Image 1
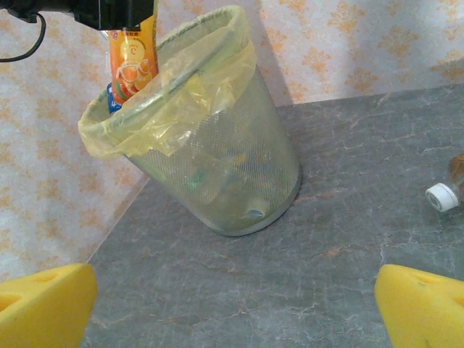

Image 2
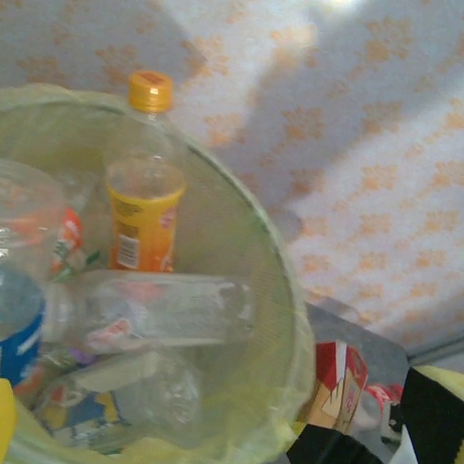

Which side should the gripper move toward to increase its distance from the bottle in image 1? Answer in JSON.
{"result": "left"}
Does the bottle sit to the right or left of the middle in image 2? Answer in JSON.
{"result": "left"}
